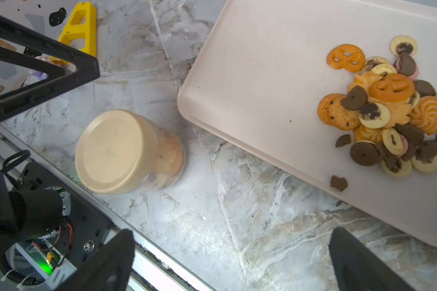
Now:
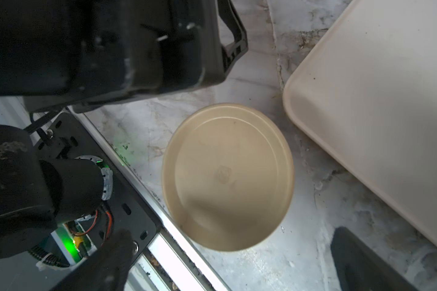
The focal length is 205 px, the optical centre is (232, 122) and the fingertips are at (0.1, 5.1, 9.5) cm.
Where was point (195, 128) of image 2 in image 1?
[90, 131]
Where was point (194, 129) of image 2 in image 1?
[89, 133]
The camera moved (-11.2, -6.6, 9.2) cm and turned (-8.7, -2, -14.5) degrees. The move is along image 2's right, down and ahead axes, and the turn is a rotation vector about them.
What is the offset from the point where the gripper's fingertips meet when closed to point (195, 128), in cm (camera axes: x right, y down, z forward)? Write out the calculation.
In image 1: (90, 131)
Lens distortion: small
Without the rotation = (90, 131) rotated by (8.7, 2, 14.5) degrees = (104, 65)
Parallax in x = 104 - 195 = -91 px
Pixels from centre = 104 - 232 = -128 px
Depth = (focal length × move right - pixels from centre × move ahead) / parallax = (205 × (-11.2) - (-128) × 9.2) / (-91) = (-2296 - (-1177.6)) / (-91) = -1118.4 / (-91) = 12.3 cm
Right of the camera = (x - centre x) × depth / focal length = (195 - 232) × 12.3 / 205 = -2.2 cm
Down from the camera = (y - centre y) × depth / focal length = (128 - 122) × 12.3 / 205 = 0.4 cm
Offset = (right, down, depth) - fingertips = (-2.2, 0.4, 12.3) - (0.1, 5.1, 9.5) = (-2.3, -4.7, 2.8) cm
Between the fingers? no
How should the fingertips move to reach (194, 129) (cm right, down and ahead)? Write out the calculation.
In image 1: (89, 133)
Lens distortion: small
Without the rotation = (89, 133) rotated by (8.7, 2, 14.5) degrees = (103, 67)
Parallax in x = 103 - 194 = -91 px
Pixels from centre = 103 - 232 = -129 px
Depth = (focal length × move right - pixels from centre × move ahead) / parallax = (205 × (-11.2) - (-129) × 9.2) / (-91) = (-2296 - (-1186.8)) / (-91) = -1109.2 / (-91) = 12.2 cm
Right of the camera = (x - centre x) × depth / focal length = (194 - 232) × 12.2 / 205 = -2.3 cm
Down from the camera = (y - centre y) × depth / focal length = (129 - 122) × 12.2 / 205 = 0.4 cm
Offset = (right, down, depth) - fingertips = (-2.3, 0.4, 12.2) - (0.1, 5.1, 9.5) = (-2.4, -4.7, 2.7) cm
Between the fingers? no
